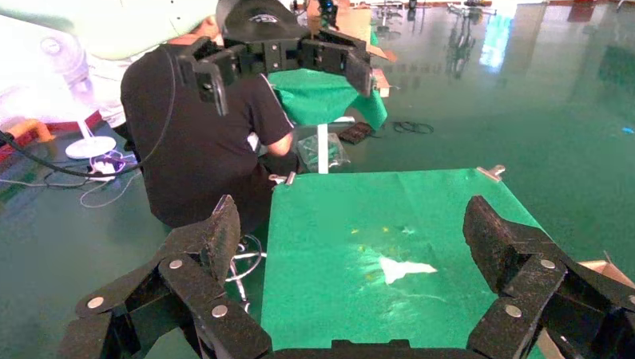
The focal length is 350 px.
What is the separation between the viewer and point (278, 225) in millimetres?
766

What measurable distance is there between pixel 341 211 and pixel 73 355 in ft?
2.402

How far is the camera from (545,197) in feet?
5.716

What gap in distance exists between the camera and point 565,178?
1874mm

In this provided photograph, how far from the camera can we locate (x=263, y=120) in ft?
3.092

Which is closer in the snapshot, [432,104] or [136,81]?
[136,81]

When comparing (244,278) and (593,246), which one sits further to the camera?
(593,246)

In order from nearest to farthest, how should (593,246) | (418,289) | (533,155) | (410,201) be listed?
(418,289) < (410,201) < (593,246) < (533,155)

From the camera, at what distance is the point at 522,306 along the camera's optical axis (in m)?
0.081

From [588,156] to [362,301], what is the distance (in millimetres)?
2149

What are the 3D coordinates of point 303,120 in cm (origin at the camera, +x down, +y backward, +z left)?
(-30.2, -180.5, 6.8)

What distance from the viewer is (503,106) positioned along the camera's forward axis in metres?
2.671

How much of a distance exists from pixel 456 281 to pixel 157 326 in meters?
0.619

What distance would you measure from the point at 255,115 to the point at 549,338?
2.558ft

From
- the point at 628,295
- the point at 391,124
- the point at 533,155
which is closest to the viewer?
the point at 628,295

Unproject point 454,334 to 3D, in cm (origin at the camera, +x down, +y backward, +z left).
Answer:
(24.4, -53.5, -21.5)

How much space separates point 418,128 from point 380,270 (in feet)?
6.379

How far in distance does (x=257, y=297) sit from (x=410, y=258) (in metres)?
0.299

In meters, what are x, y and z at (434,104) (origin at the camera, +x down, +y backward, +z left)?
(-0.592, -2.741, -0.933)

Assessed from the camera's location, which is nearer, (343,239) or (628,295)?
(628,295)

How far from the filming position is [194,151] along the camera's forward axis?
2.998ft

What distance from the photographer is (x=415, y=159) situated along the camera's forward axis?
2.115m

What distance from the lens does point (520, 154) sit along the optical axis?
82.29 inches
